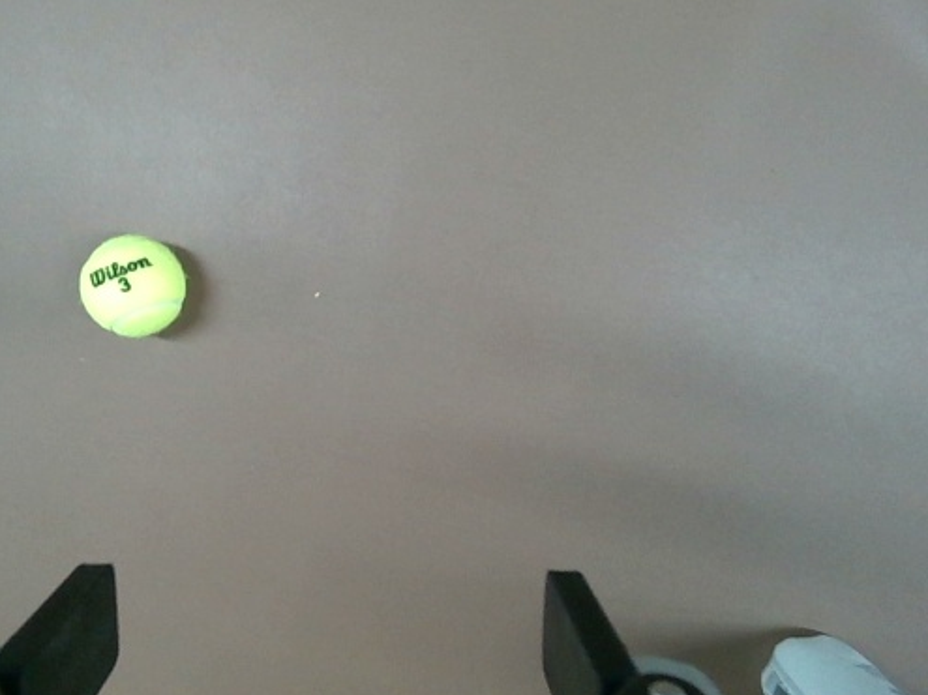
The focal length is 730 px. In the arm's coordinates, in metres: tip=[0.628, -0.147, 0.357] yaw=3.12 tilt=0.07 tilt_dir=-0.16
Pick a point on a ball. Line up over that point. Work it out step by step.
Ball: at (132, 280)
Where the gripper would land: (398, 382)
Offset right in the image ≈ -0.168 m
Offset up in the image ≈ 0.077 m
Image right, in the arm's axes = (cos(yaw), sin(yaw)) = (cos(3.12), sin(3.12)) = (-1.000, 0.022)
Image up, in the arm's axes = (-sin(yaw), cos(yaw)) = (-0.022, -1.000)
Move = offset right × image right + offset up × image up = -0.168 × (-1.000, 0.022) + 0.077 × (-0.022, -1.000) = (0.166, -0.081) m
New position = tip + move = (0.628, -0.147) + (0.166, -0.081) = (0.794, -0.228) m
Length of the move = √(0.166² + (-0.081)²) = 0.185 m
Lined up before the move (within 0.02 m)? 0.185 ≥ 0.02, so no
